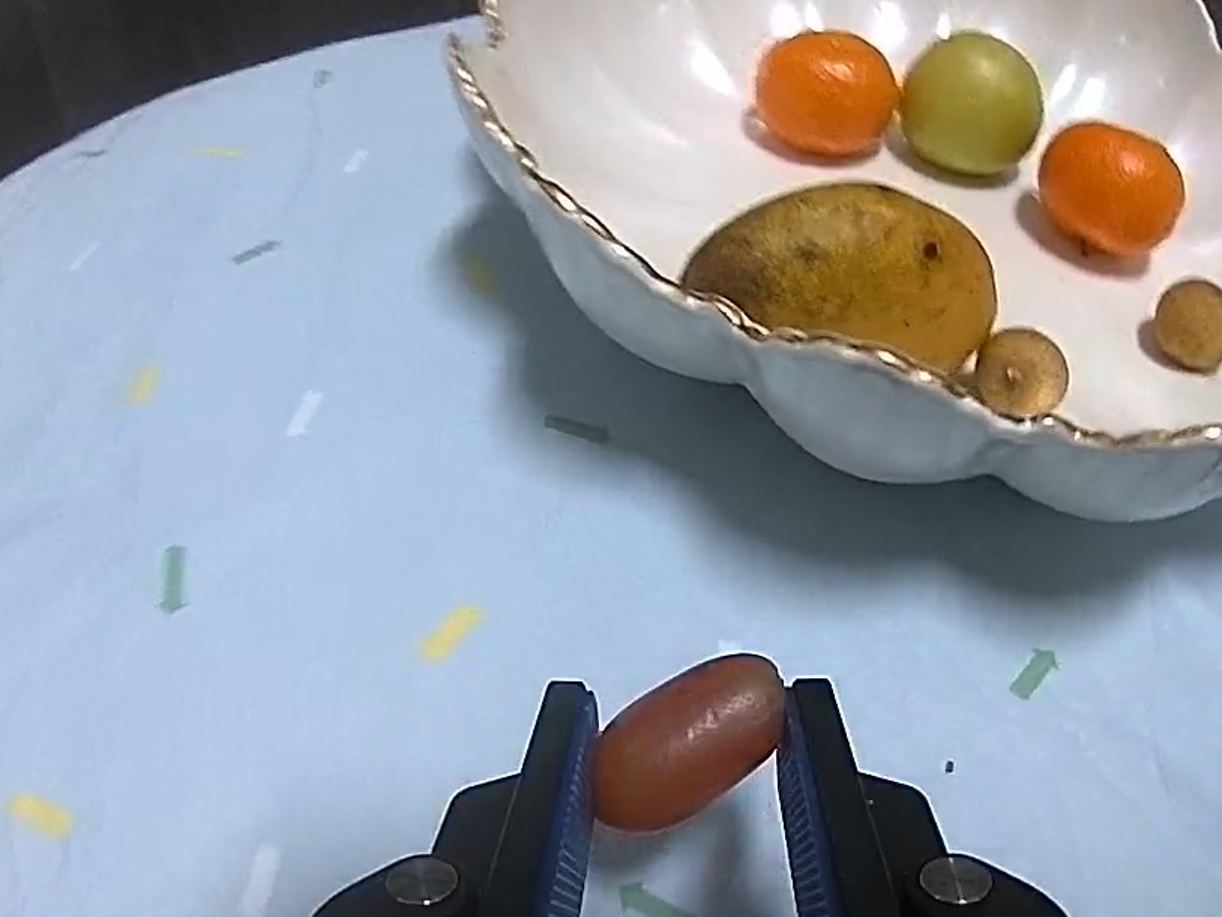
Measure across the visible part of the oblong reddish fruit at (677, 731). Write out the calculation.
Physical size ≈ 1.7 cm
Edge pixels: (652, 690), (719, 797)
Apparent size = √((719 − 652)² + (797 − 690)²) = 126 px
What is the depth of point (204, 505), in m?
0.187
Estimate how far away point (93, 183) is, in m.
0.266
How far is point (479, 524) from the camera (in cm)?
19.3
